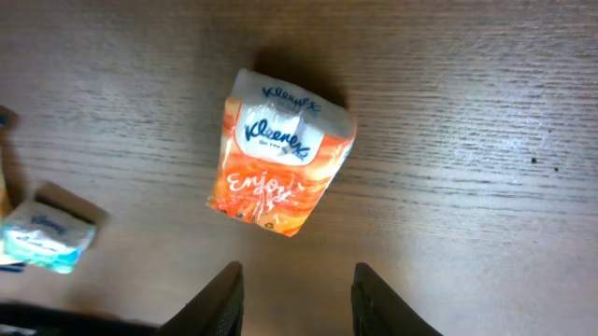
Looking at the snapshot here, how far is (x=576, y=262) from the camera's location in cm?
18.3

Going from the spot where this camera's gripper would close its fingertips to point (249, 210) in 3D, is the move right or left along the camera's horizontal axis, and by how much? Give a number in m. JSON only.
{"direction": "left", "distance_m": 0.021}

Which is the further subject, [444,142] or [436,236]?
[436,236]

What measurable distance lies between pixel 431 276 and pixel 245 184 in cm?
16.7

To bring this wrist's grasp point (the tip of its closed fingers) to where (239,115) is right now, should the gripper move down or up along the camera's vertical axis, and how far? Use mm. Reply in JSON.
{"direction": "up", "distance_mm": 54}

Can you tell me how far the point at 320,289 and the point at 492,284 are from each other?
0.427 ft

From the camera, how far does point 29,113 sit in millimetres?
176

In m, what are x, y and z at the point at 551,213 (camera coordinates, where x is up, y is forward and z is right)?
(-0.025, 0.160, 0.136)

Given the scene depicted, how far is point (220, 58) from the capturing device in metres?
0.132

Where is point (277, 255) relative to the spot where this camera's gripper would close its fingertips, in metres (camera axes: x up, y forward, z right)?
(-0.034, 0.140, -0.014)

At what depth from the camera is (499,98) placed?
123 mm

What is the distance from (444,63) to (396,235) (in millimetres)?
114

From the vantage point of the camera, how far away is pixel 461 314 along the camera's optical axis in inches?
9.91

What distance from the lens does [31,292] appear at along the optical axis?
0.414 meters

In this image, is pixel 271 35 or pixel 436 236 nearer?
pixel 271 35

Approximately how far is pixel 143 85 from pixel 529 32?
163 millimetres

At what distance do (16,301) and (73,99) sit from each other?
18.87 inches

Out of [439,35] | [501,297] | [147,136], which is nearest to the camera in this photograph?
[439,35]

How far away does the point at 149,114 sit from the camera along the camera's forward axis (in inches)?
6.32

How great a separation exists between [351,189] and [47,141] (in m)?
0.192

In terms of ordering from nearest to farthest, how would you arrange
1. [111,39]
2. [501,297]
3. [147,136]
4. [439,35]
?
[439,35]
[111,39]
[147,136]
[501,297]

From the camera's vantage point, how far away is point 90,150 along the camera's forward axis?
18.8cm

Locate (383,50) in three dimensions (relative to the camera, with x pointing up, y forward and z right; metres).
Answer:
(0.045, 0.118, 0.034)

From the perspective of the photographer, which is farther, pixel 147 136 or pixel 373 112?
pixel 147 136

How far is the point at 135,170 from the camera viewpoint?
19.4 centimetres

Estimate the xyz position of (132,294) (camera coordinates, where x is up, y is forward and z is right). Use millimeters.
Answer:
(-149, 351, -191)

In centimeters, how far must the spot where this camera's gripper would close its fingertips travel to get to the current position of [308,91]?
7.2
